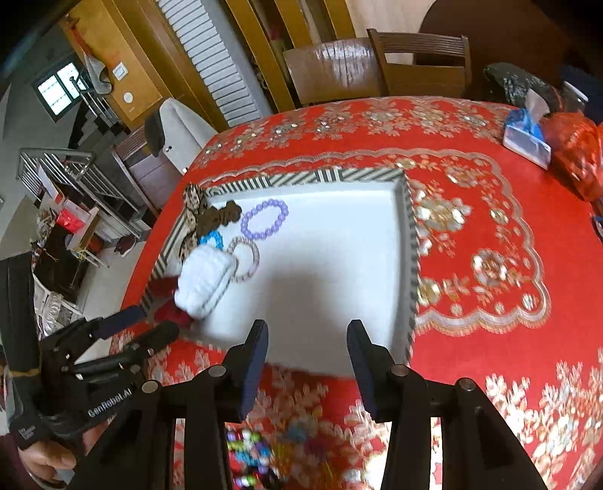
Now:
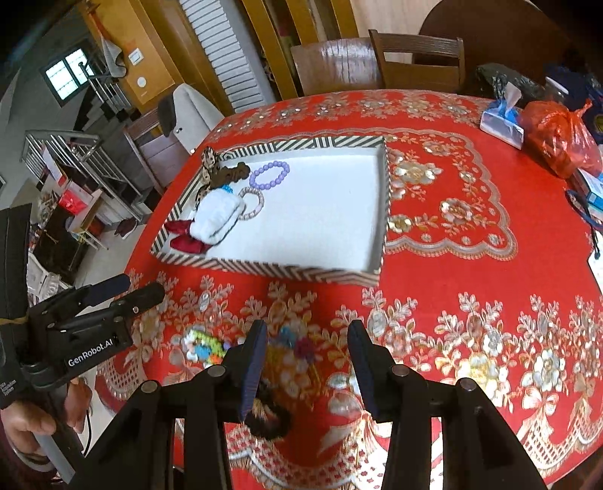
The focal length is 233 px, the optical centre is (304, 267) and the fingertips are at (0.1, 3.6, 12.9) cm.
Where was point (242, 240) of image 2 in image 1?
[236, 312]
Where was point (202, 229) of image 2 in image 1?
[188, 301]
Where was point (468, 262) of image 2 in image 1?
[501, 337]
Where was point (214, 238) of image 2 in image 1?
[203, 309]
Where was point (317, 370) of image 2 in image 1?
[330, 467]
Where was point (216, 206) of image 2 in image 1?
[201, 270]
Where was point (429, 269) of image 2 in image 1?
[459, 353]
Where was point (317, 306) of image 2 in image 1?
[329, 402]
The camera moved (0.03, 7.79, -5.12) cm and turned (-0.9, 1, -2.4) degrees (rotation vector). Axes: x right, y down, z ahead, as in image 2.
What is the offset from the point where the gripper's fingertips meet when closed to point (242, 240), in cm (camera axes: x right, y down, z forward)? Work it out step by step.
In image 1: (236, 312)
Lens distortion: small
Without the rotation = (236, 312) rotated by (0.9, -1, 2.4) degrees = (230, 305)
Shift in y = 305 − 240 = 65 px
Pixels from centre = 305 − 267 = 38 px
Depth = (focal length × move down − pixels from centre × move ahead) / shift = (233 × 7.79 − 38 × (-5.12)) / 65 = (1815.07 − (-194.56)) / 65 = 2009.63 / 65 = 30.9 cm
Right of the camera ≈ -8.4 cm
Down from the camera ≈ -3.7 cm
Offset = (right, down, depth) − fingertips = (-8.4, -3.7, 30.9) − (0.1, 3.6, 12.9) = (-8.5, -7.3, 18.0) cm
Between the fingers? no
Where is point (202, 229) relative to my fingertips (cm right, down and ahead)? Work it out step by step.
In image 1: (188, 301)
Lens distortion: too large to triangulate
Depth ≈ 28.1 cm
Right of the camera ≈ -13.2 cm
Down from the camera ≈ -4.9 cm
Offset = (right, down, depth) − fingertips = (-13.2, -4.9, 28.1) − (0.1, 3.6, 12.9) = (-13.3, -8.5, 15.2) cm
Between the fingers? no
